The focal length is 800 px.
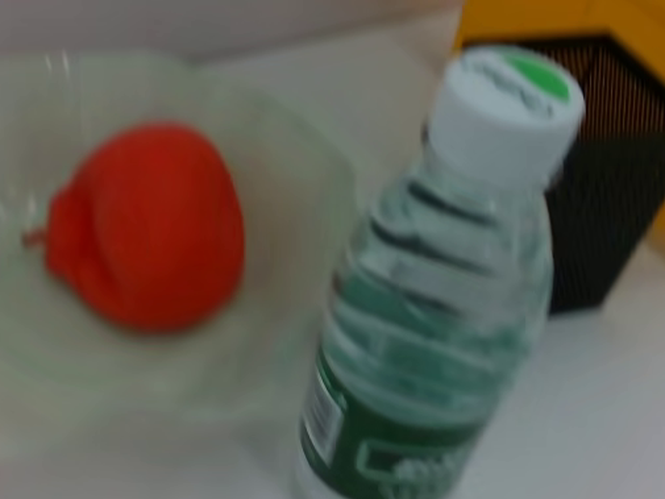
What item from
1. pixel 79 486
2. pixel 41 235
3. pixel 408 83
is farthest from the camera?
pixel 408 83

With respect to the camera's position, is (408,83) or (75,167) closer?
(75,167)

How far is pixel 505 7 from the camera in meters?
0.464

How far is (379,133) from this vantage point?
18.36 inches

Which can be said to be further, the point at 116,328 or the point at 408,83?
the point at 408,83

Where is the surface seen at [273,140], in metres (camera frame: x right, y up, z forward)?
(-0.028, 0.052, 0.376)

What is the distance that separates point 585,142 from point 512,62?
11.5 centimetres

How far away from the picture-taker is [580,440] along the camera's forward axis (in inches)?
13.08

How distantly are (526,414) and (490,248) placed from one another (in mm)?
159

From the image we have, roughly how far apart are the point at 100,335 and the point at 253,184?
0.100 metres

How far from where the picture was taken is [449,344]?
213 mm

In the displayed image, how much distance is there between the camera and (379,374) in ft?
0.737

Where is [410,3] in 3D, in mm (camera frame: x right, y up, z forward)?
(54, 171, 560)

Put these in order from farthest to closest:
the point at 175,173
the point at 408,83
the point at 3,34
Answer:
the point at 408,83 > the point at 3,34 > the point at 175,173

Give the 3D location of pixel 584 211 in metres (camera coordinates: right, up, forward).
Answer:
(0.098, 0.015, 0.320)

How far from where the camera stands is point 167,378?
0.322 meters

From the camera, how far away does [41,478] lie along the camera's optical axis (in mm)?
286

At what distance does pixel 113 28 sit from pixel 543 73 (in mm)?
319

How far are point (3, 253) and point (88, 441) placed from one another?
0.348ft

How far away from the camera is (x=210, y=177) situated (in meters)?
0.333

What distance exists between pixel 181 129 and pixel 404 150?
0.157 m

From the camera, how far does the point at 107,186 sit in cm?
31.9

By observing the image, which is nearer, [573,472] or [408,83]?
[573,472]
